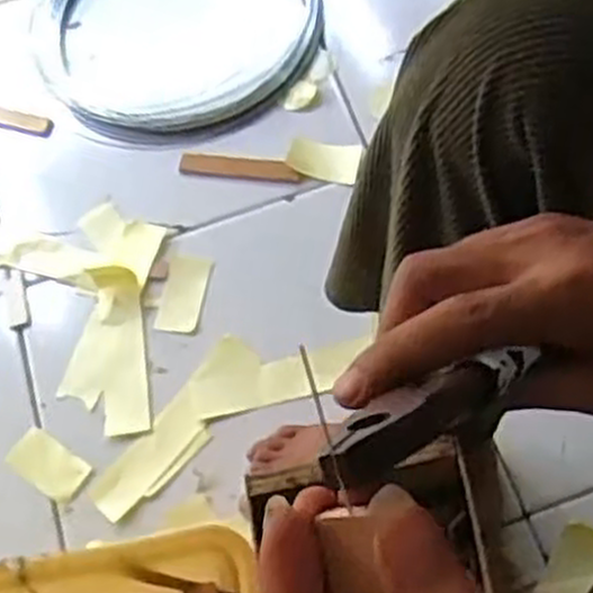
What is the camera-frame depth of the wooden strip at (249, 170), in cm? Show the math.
Edges: (179, 163), (301, 174)
Physical size across the line of sight ≈ 13.4 cm
Size in the image = sqrt((301 - 179)^2 + (174 - 163)^2) = 122 px
Focal length ≈ 890 px
Depth = focal length * physical size / size in the image = 890 * 13.4 / 122 = 97.8 cm
